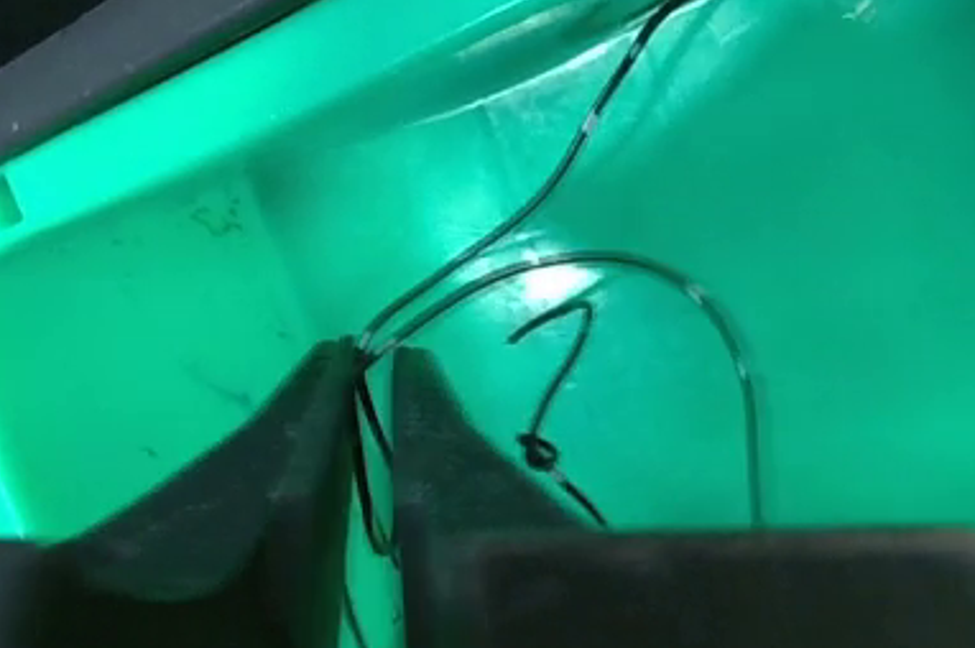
Would the right arm have the shorter reach to the green bin at pixel (x=966, y=213), if arms stood at the photo's left and right edges?
A: no B: yes
-> B
Which side of centre would the green bin at pixel (x=966, y=213) appear on in a copy of this photo wrongly mirrored left-to-right twice, right or left?
A: right B: left
-> A
